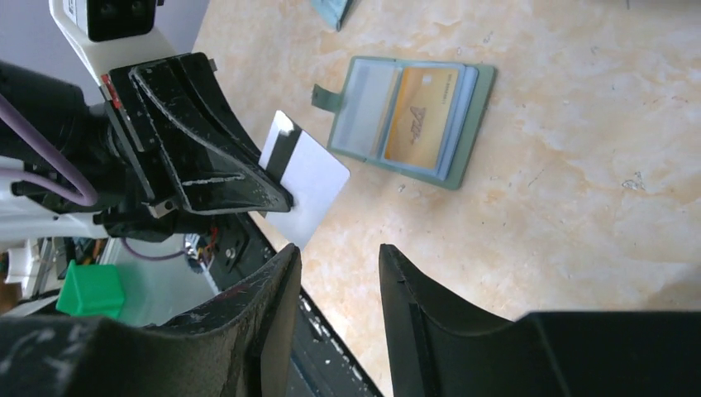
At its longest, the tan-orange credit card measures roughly 3.3 in.
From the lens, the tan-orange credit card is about 12.3 in away.
